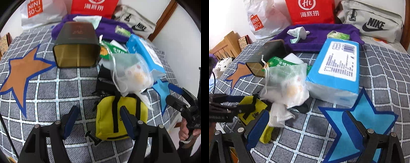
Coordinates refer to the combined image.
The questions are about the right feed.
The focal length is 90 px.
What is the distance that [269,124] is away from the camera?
0.462ft

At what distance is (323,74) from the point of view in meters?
0.154

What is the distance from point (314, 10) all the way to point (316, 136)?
1.590ft

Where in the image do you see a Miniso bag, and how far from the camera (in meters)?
(261,12), 0.324 meters

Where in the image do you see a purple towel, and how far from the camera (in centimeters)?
(319, 36), 36.6 centimeters

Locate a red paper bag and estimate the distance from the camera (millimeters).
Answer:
[308, 4], 333 millimeters

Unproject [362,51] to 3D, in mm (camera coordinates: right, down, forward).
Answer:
(184, -104, 274)

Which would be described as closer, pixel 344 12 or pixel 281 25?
pixel 344 12

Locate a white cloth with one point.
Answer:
[281, 116]

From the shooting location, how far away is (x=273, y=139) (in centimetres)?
14.6

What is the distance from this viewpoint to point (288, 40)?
1.281 ft

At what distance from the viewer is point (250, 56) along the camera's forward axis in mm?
386

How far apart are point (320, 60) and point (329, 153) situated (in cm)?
17.1

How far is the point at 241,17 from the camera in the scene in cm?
52.5

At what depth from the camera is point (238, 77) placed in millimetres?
282

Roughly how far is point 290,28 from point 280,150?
50.6 cm

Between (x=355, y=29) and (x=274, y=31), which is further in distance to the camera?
(x=274, y=31)

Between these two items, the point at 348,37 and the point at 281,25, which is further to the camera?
the point at 281,25

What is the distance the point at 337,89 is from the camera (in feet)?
0.448

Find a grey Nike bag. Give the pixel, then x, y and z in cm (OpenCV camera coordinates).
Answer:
(371, 19), at (27.5, -27.7, 27.8)

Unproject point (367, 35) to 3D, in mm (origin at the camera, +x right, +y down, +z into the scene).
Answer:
(279, -221, 346)

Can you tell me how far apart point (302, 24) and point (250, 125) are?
48.1cm

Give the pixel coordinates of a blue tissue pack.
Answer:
(335, 71)
